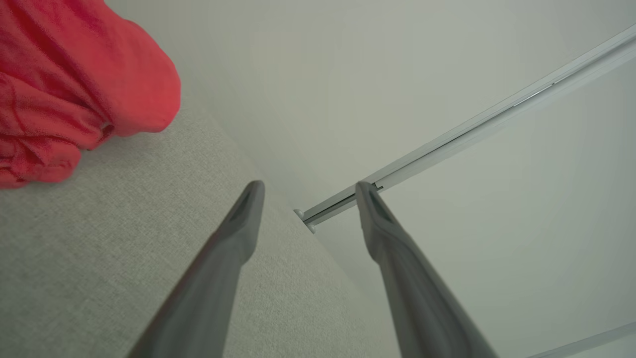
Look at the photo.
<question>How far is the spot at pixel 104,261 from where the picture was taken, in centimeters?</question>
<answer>16.5</answer>
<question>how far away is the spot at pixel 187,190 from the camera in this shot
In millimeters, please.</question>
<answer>261</answer>
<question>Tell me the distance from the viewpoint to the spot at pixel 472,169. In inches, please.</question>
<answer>27.6</answer>
